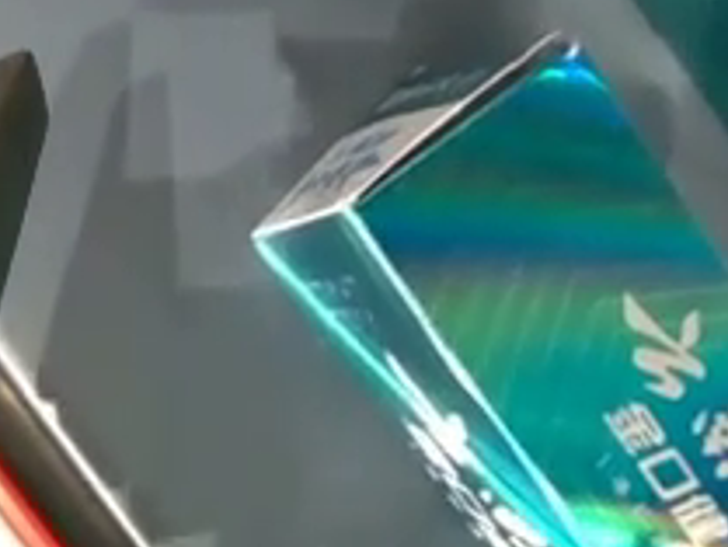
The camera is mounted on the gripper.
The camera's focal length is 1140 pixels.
Question: How far is the spot at pixel (151, 444) to the spot at pixel (189, 214)? In cm, please. Roughly is fine.
Answer: Roughly 4 cm.

Question: Is the gap between the camera and the spot at pixel (189, 214) smaller than 40 cm? Yes or no?
Answer: Yes

Question: depth of the spot at pixel (151, 444)
In cm, please. Roughly is fine.
Answer: Somewhere near 19 cm.

Question: Range to the spot at pixel (322, 99)? In cm, please. Roughly is fine.
Answer: It's 20 cm away.

Question: Next, the distance between the spot at pixel (566, 1) and the spot at pixel (71, 252). In cm, please. Roughly is fine.
Answer: It's about 10 cm.

